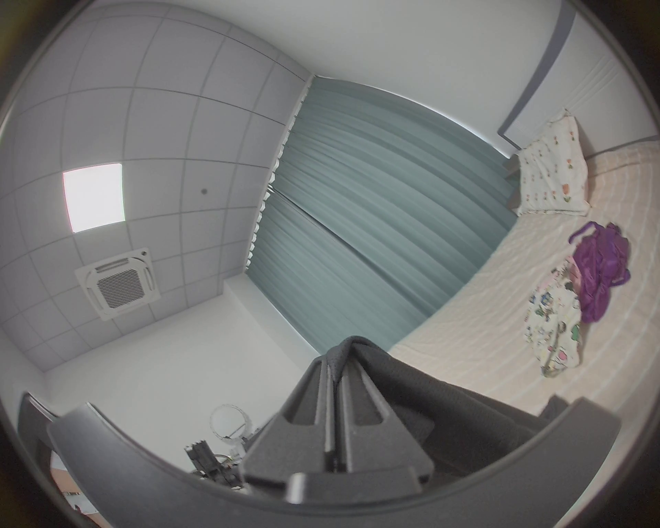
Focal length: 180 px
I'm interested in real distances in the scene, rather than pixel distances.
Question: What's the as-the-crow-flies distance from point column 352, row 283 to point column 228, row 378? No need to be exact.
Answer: Close to 225 cm.

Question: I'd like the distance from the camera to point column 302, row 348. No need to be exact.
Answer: 267 cm, roughly.

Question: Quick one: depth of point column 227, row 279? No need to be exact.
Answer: It's roughly 297 cm from the lens.

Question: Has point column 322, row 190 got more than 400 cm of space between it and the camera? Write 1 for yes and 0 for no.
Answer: 0

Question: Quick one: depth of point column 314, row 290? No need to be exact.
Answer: 244 cm.

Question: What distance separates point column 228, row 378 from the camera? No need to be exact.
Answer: Approximately 209 cm.

